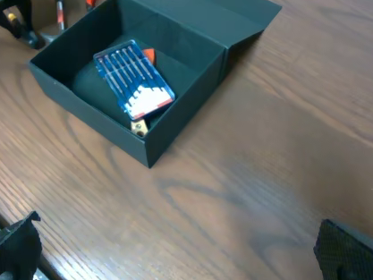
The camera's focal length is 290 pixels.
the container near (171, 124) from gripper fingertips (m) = 0.279
